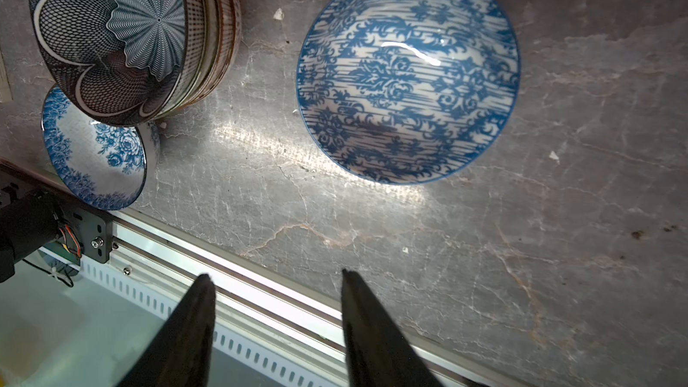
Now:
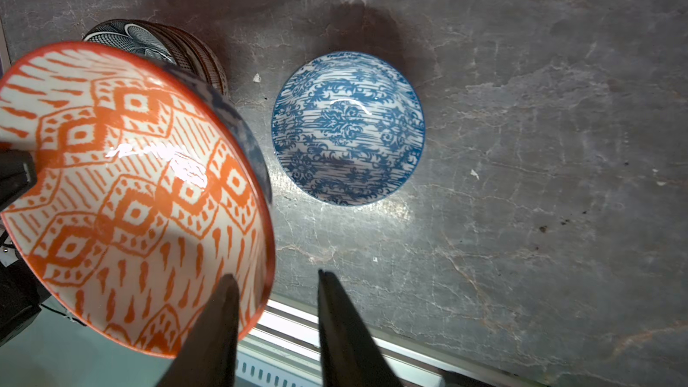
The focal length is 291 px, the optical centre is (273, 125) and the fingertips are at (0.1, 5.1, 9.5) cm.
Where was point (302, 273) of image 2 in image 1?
[314, 256]
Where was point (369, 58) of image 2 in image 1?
out of view
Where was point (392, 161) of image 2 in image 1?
[455, 131]
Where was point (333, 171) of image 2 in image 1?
[369, 139]
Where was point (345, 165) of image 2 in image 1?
[385, 133]
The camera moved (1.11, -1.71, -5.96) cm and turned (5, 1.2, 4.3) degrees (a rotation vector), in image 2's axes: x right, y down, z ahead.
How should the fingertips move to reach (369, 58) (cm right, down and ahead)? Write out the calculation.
In image 1: out of view, so can't triangulate
Estimated depth ≈ 21.5 cm
Right of the camera ≈ 7.0 cm
Down from the camera ≈ -4.6 cm
Offset = (right, down, depth) - fingertips = (7.0, -4.6, 21.5) - (0.1, 5.1, 9.5) = (6.9, -9.7, 12.0) cm
Between the fingers? no
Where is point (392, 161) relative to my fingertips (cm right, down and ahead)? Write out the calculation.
In image 1: (455, 131)
Lens distortion: small
With the camera's turn undone = (455, 131) rotated by (-5, -1.2, -4.3) degrees = (448, 143)
Shift in x = 448 - 392 = 56 px
Pixels from centre = 448 - 273 = 175 px
Depth = (focal length × move right - pixels from centre × move ahead) / shift = (291 × 1.11 - 175 × (-5.96)) / 56 = (323.01 - (-1043)) / 56 = 1366.01 / 56 = 24.4 cm
Right of the camera ≈ 10.0 cm
Down from the camera ≈ 2.8 cm
Offset = (right, down, depth) - fingertips = (10.0, 2.8, 24.4) - (0.1, 5.1, 9.5) = (9.9, -2.3, 14.9) cm
Between the fingers? no
